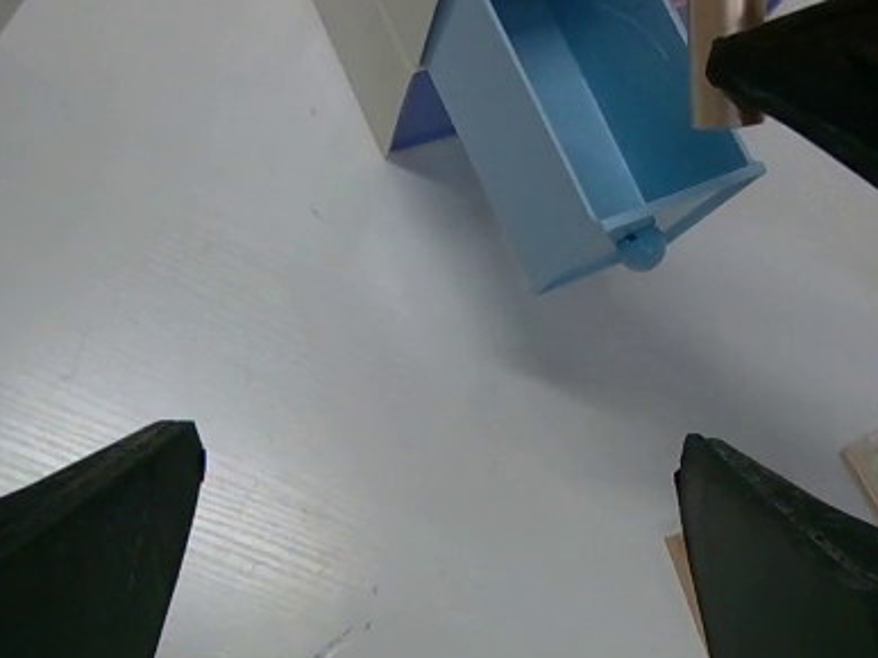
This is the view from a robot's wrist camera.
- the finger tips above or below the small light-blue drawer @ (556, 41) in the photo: below
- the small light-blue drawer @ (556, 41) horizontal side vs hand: right
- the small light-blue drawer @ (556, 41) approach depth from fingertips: 27 cm
